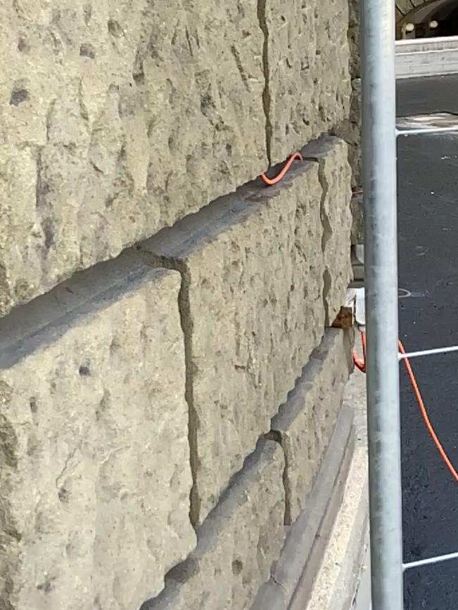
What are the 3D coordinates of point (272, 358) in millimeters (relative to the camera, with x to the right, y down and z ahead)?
(91, 111, 2364)

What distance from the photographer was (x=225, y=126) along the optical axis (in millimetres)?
1989

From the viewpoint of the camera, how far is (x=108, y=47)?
146 cm

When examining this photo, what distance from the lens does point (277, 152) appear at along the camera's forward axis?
2392 millimetres

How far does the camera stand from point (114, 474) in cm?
153

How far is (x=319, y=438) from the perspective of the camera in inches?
112

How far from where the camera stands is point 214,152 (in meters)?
1.93

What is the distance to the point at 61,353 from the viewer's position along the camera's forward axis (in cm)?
137

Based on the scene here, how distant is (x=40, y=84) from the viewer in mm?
1279

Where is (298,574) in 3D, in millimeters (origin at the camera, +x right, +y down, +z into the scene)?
(156, 601, 2587)

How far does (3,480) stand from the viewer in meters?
1.27

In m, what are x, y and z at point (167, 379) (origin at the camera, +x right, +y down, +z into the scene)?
(-0.09, 0.11, 1.72)
